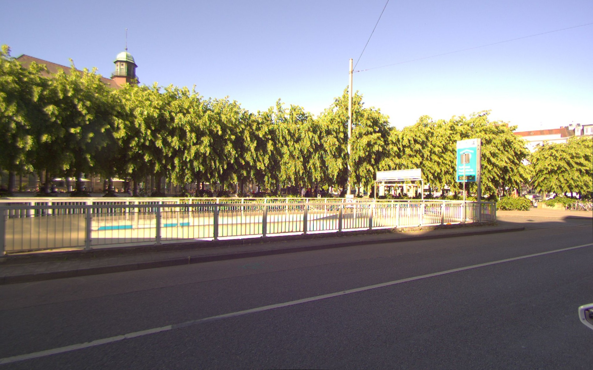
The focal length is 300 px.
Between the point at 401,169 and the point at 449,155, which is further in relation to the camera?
the point at 449,155

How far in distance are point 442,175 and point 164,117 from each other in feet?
67.2

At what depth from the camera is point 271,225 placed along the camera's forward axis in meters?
12.9

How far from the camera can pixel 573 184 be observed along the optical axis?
2889 cm

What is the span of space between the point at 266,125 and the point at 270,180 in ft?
12.0

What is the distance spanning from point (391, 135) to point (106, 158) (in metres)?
18.9

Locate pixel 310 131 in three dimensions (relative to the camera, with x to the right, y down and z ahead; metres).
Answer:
(0.80, -3.77, 21.38)

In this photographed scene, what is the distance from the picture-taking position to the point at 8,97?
13243 mm

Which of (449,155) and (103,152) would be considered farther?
(449,155)

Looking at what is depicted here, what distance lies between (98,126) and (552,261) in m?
18.7

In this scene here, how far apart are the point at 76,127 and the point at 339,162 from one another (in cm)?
1502

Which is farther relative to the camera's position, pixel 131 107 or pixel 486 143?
pixel 486 143

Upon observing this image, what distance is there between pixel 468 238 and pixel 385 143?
46.1 ft

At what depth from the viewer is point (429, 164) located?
23534 mm

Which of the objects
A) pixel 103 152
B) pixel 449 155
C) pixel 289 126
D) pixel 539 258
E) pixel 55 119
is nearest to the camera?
pixel 539 258

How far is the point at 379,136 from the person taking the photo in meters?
22.7

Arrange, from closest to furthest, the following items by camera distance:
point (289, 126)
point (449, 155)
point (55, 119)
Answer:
1. point (55, 119)
2. point (289, 126)
3. point (449, 155)

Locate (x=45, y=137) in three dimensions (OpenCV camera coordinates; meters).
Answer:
(-12.00, -2.24, 14.39)

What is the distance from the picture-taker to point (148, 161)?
18.3 meters

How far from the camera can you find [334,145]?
21435 millimetres

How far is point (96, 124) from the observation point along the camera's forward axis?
15826mm

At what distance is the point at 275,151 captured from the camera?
21407 mm

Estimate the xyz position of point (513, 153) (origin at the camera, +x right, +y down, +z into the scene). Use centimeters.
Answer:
(1827, -276, 2586)
